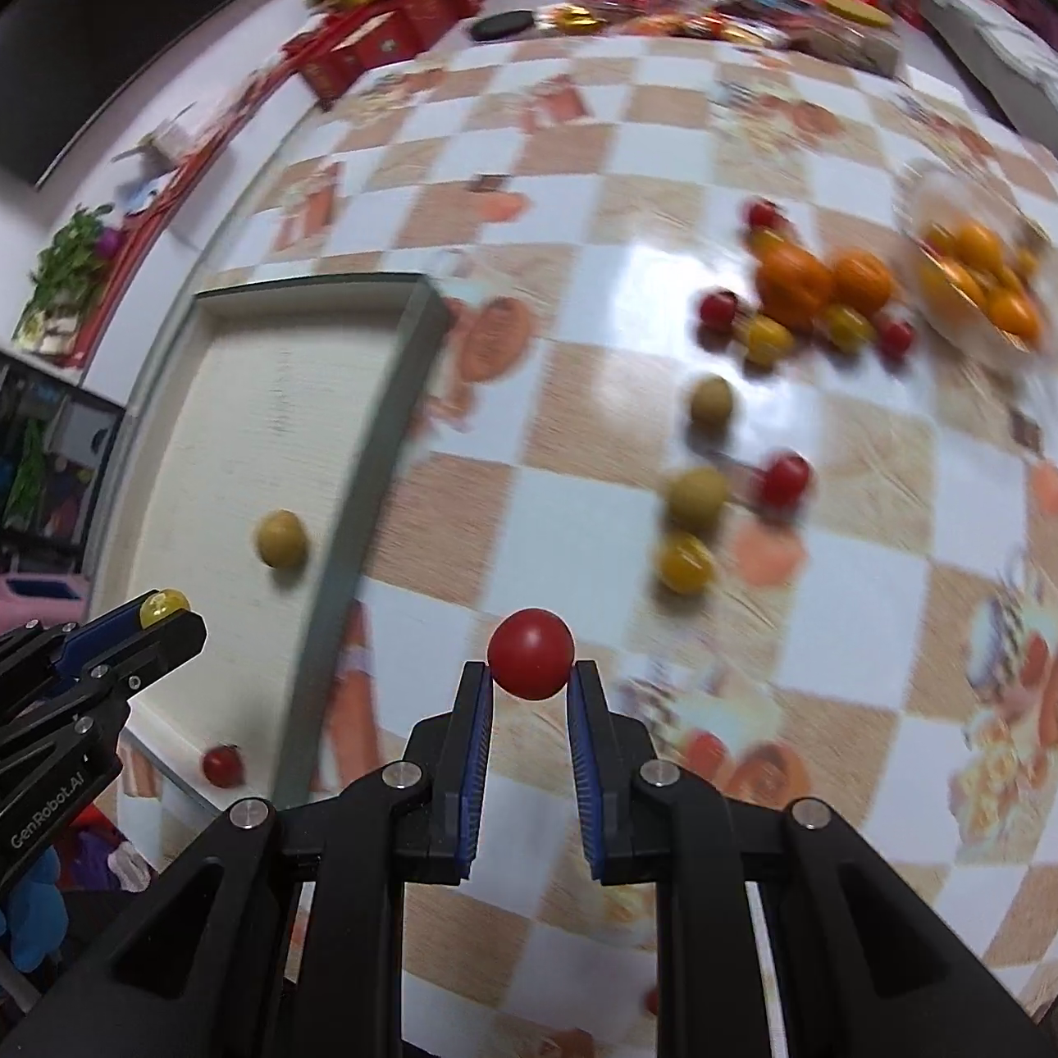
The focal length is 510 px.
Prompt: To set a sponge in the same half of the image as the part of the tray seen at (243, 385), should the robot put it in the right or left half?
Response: left

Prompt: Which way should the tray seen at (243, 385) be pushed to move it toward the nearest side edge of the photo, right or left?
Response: left

